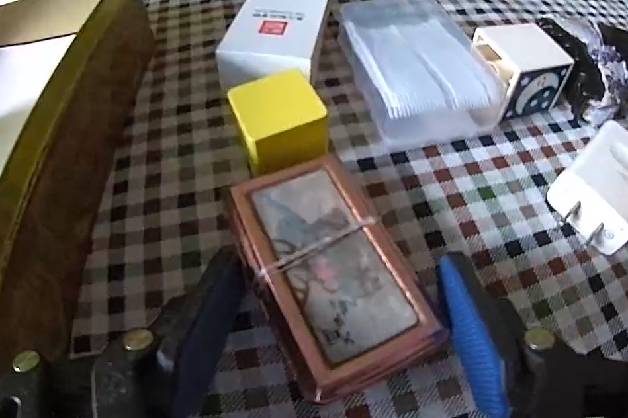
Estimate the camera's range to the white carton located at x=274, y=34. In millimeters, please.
164
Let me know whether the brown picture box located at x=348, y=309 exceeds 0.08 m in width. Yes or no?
No.
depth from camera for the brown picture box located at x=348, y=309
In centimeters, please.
10
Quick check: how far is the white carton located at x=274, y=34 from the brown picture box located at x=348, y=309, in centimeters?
11
